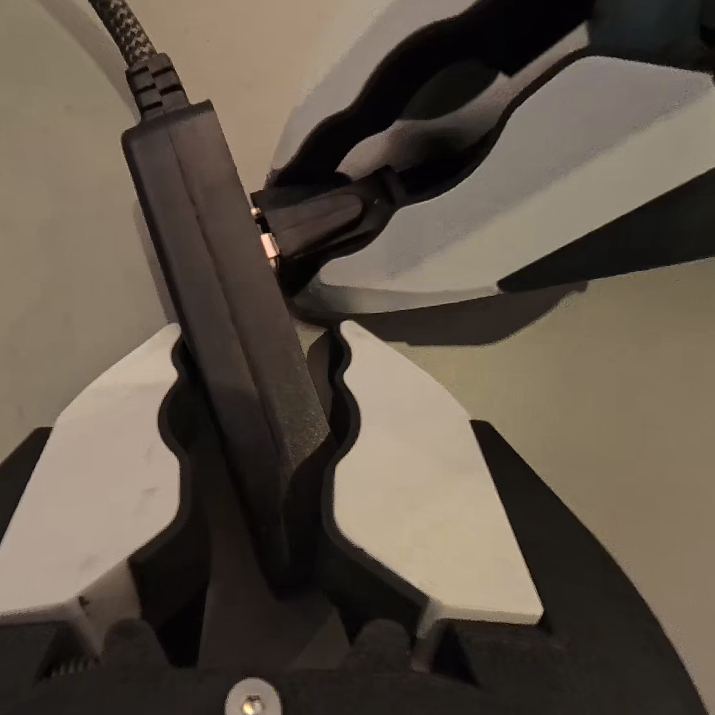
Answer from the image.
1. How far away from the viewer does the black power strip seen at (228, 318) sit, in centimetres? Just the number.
10.6
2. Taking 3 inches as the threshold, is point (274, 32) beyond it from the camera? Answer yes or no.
yes
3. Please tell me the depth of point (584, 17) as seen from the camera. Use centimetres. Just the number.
11.8
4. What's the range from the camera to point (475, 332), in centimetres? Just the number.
15.4
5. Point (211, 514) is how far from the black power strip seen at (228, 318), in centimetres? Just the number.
6.4
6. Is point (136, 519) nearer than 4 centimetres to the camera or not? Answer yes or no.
no
